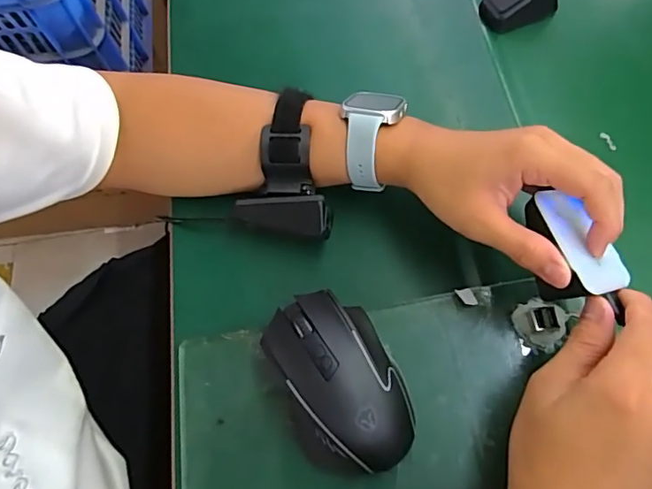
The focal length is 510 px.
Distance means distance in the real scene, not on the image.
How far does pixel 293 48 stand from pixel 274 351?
288mm

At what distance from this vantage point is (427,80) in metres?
0.453

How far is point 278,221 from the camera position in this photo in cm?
37.5

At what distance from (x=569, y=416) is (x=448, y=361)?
4.00 inches

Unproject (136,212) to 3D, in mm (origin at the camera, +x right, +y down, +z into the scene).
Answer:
(-413, -73, 1138)

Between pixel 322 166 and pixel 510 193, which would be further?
pixel 322 166

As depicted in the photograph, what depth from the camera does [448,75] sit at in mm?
450

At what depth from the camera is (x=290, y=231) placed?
37.4 cm

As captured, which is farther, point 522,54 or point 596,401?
point 522,54

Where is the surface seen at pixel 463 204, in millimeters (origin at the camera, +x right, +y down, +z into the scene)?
(85, -25, 313)

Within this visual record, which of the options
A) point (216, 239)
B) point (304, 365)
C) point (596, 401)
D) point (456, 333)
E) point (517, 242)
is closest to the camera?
point (596, 401)

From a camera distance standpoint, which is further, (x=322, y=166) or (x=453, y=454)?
(x=322, y=166)

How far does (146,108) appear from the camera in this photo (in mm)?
382

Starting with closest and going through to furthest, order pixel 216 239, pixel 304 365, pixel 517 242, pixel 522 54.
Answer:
pixel 517 242 → pixel 304 365 → pixel 216 239 → pixel 522 54

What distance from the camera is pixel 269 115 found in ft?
1.184

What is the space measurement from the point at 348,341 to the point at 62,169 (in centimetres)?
21.6

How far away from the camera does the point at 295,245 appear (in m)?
0.398

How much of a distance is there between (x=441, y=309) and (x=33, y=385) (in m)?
0.294

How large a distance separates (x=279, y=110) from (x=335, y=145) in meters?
0.047

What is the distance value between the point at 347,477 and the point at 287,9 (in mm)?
409

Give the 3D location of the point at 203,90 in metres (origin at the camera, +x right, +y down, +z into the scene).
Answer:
(-0.091, -0.115, 0.378)

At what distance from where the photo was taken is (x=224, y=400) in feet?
1.193

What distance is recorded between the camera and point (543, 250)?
29.1 centimetres
